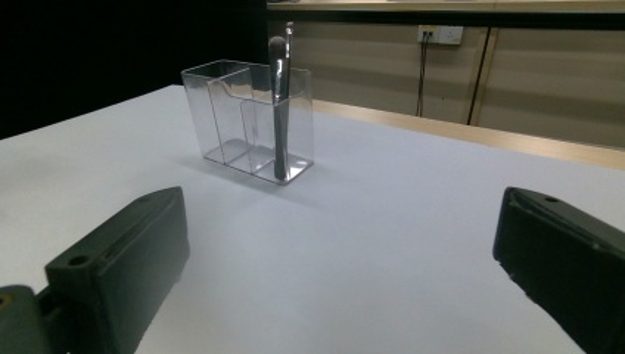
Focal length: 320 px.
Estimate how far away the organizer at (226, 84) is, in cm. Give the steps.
Actual size: about 11.9 cm
Opposite edges: (247, 64), (247, 173)
Size in pixels = 173 - 64 = 109 px
Distance = focal length * actual size / size in pixels = 320 * 11.9 / 109 = 34.9 cm
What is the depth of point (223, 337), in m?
0.188
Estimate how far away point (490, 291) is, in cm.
20.5
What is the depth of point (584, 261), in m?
0.063
